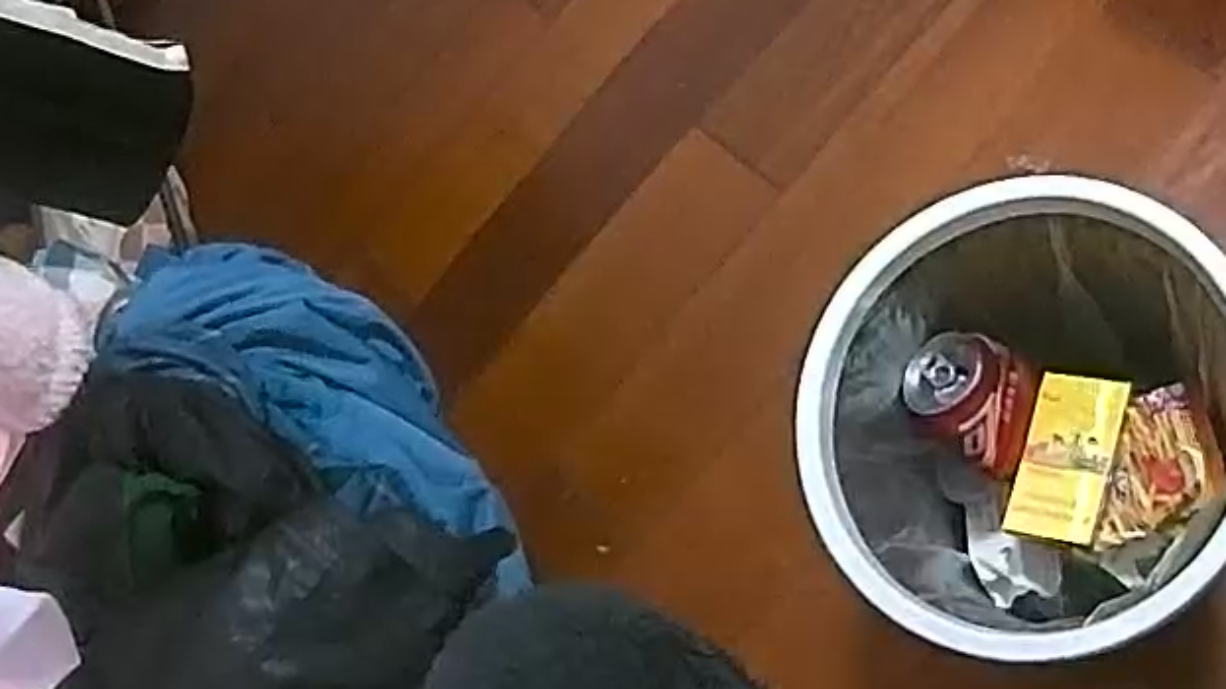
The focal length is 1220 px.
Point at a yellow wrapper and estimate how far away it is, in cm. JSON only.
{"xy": [1075, 422], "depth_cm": 68.4}
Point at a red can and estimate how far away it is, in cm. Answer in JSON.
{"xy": [965, 386], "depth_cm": 68.6}
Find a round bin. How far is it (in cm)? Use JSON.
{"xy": [1075, 272], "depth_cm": 67.4}
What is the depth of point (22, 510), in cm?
92.1
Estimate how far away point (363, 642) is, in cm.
79.8
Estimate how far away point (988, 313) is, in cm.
71.2
